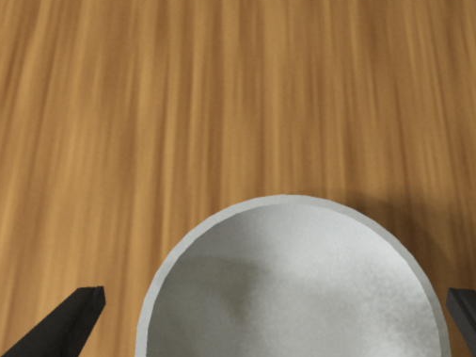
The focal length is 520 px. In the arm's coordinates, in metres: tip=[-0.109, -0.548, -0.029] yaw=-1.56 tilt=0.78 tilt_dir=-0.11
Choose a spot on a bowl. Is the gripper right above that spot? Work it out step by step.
Bowl: pixel (292, 322)
Spot straight below the gripper: (258, 322)
Offset right in the image ≈ 0.011 m
Offset up in the image ≈ 0.001 m
Image right, in the arm's axes = (cos(yaw), sin(yaw)) = (cos(-1.56), sin(-1.56)) = (0.011, -1.000)
Image up, in the arm's axes = (-sin(yaw), cos(yaw)) = (1.000, 0.011)
Move = offset right · image right + offset up · image up = 0.011 · (0.011, -1.000) + 0.001 · (1.000, 0.011) = (0.001, -0.011) m
Goal = tip + move = (-0.109, -0.548) + (0.001, -0.011) = (-0.108, -0.559) m
Length of the move = √(0.001² + (-0.011)²) = 0.011 m
Lined up (within 0.02 m)? 0.011 < 0.02, so yes
